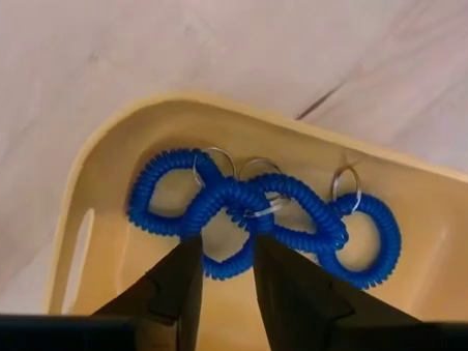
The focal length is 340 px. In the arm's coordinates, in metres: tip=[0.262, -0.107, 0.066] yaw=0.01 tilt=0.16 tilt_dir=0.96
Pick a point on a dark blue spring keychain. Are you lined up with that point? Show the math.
Dark blue spring keychain: pixel (226, 192)
Going straight down, the gripper lands at: (194, 202)
Error right in the picture: about 0.015 m
Error up in the picture: about 0.005 m
Picture right, in the arm's axes = (cos(yaw), sin(yaw)) = (cos(0.01), sin(0.01)) = (1.000, 0.010)
Picture up, in the arm's axes = (-sin(yaw), cos(yaw)) = (-0.010, 1.000)
Move = error right * picture right + error up * picture up = 0.015 * (1.000, 0.010) + 0.005 * (-0.010, 1.000) = (0.015, 0.005) m
New position = tip + move = (0.262, -0.107) + (0.015, 0.005) = (0.277, -0.102) m
Length of the move = sqrt(0.015^2 + 0.005^2) = 0.016 m
Lined up (within 0.02 m)? 0.016 < 0.02, so yes
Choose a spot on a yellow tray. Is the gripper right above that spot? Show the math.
Yellow tray: pixel (450, 281)
Going straight down, the gripper lands at: (194, 202)
Error right in the picture: about 0.142 m
Error up in the picture: about -0.047 m
Picture right, in the arm's axes = (cos(yaw), sin(yaw)) = (cos(0.01), sin(0.01)) = (1.000, 0.010)
Picture up, in the arm's axes = (-sin(yaw), cos(yaw)) = (-0.010, 1.000)
Move = error right * picture right + error up * picture up = 0.142 * (1.000, 0.010) + (-0.047) * (-0.010, 1.000) = (0.142, -0.046) m
New position = tip + move = (0.262, -0.107) + (0.142, -0.046) = (0.404, -0.153) m
Length of the move = sqrt(0.142^2 + (-0.046)^2) = 0.149 m
Lined up (within 0.02 m)? 0.149 >= 0.02, so no
